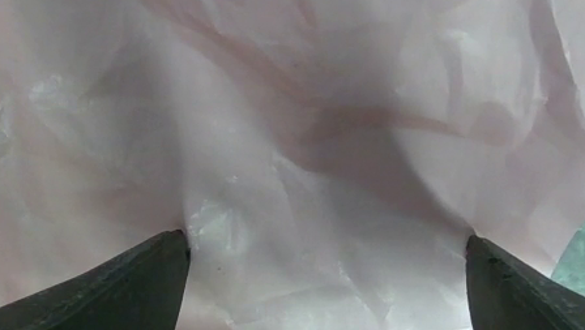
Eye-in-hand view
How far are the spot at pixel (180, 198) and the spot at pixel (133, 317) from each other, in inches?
I'd say 1.5 inches.
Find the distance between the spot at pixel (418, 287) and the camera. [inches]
6.1 inches from the camera.
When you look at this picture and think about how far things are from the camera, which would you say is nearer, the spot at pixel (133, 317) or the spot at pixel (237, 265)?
The spot at pixel (133, 317) is nearer.
